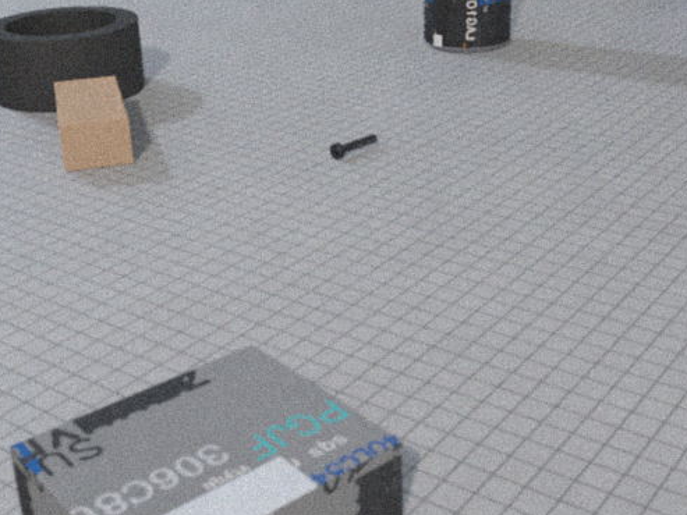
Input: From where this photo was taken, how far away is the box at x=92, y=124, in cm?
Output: 57.9 cm
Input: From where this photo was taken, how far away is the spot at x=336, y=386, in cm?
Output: 38.1 cm
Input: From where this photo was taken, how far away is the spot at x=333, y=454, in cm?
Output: 29.7 cm
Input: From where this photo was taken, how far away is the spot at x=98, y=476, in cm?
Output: 29.1 cm
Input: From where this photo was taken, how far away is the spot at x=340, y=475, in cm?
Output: 29.0 cm
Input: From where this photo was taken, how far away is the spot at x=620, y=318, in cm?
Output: 41.9 cm
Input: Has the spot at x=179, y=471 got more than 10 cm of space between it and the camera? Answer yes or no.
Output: Yes
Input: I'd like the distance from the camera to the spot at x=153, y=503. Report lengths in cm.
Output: 28.0 cm
